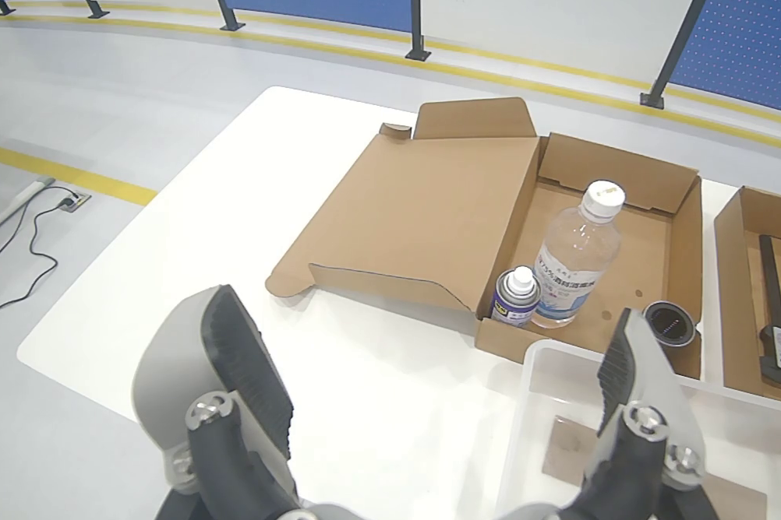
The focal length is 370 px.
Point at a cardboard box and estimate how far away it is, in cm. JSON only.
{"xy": [426, 218], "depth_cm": 47.0}
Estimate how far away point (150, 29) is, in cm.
265.9
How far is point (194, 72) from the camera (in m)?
2.28
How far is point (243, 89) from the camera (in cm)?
216.5
